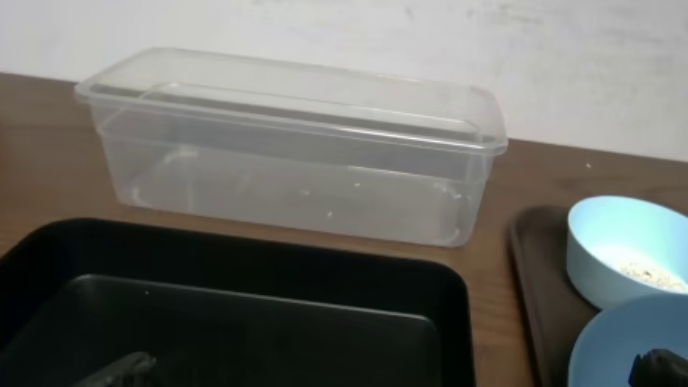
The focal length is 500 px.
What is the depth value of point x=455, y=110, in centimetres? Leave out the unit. 41.2
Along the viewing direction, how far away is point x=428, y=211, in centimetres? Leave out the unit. 37.9
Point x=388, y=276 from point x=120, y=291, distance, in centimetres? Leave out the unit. 17.4
